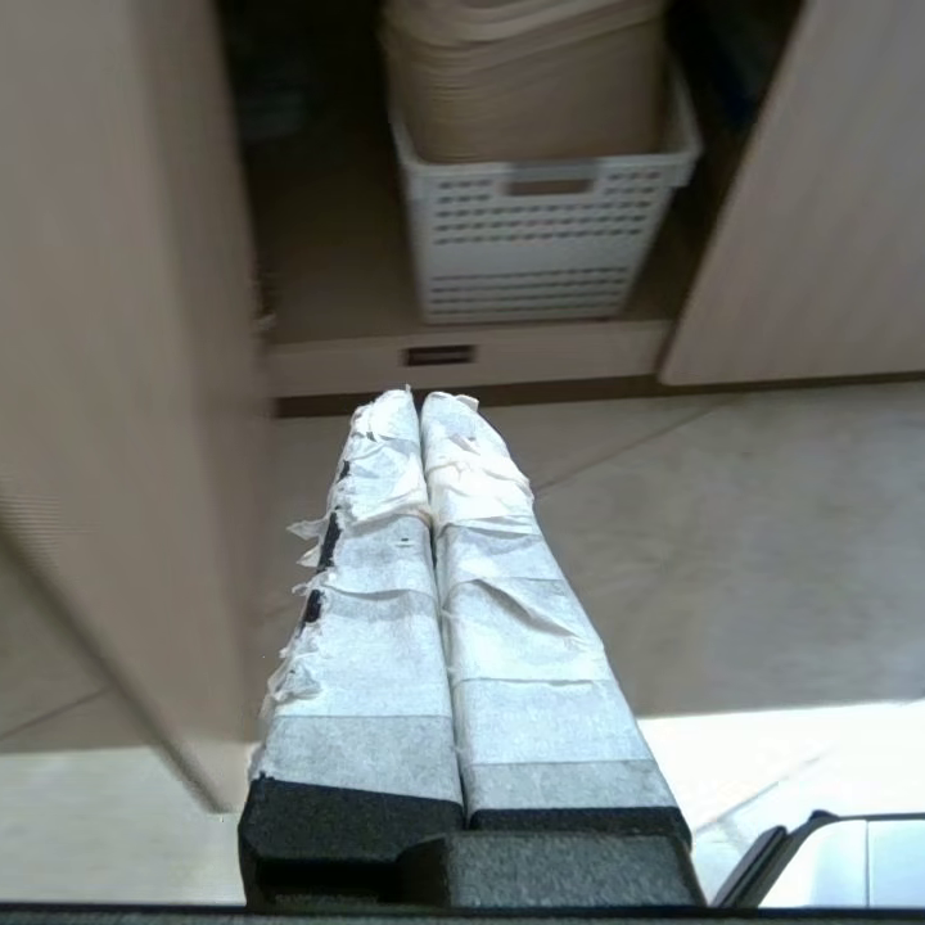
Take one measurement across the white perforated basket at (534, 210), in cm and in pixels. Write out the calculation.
Real size ~ 23.8 cm
Edge pixels: (410, 228), (673, 190)
Size in the image = sqrt((673 - 410)**2 + (228 - 190)**2) = 266 px
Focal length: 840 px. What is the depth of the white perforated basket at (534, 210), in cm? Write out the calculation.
Depth = focal length * real size / size in the image = 840 * 23.8 / 266 = 75.2 cm
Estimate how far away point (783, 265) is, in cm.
73.7
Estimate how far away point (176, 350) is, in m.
0.491
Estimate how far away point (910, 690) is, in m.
0.721
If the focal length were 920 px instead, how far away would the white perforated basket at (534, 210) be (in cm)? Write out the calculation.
Depth = focal length * real size / size in the image = 920 * 23.8 / 266 = 82.3 cm
